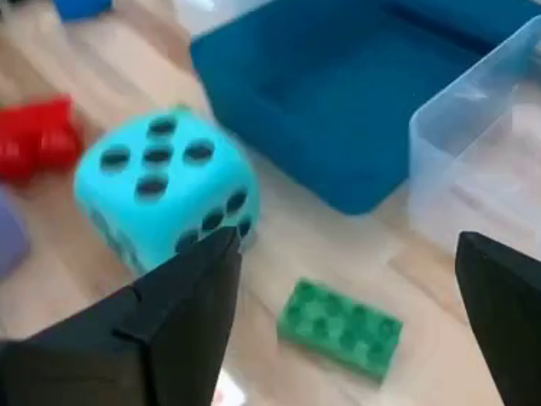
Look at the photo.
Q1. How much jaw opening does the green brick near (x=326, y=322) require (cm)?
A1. 3.3 cm

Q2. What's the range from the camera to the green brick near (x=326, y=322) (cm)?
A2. 25.7 cm

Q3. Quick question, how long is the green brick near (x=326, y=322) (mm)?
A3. 64 mm

